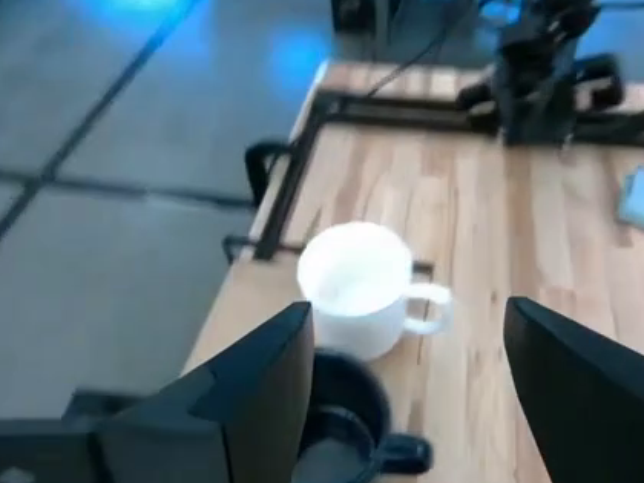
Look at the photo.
Question: Could you estimate how far the spot at <552, 91> is from the camera? I need it in mm.
Answer: around 572 mm

Question: Tell me how far into the scene the spot at <259, 170> sits, measured from the camera. I need it in mm.
Answer: around 861 mm

Question: Compute the depth of the spot at <256, 71> in camera coordinates. I need it in mm.
Answer: around 2587 mm

Question: From where this photo was taken, how far away is the spot at <473, 114>? I need it in mm.
Answer: around 857 mm

Question: Which sits in front relative to the camera, the spot at <193, 180> or the spot at <626, 453>?
Answer: the spot at <626, 453>

Question: Where along the depth axis is the spot at <85, 209>, counting from the camera? I need it in mm.
Answer: around 2030 mm

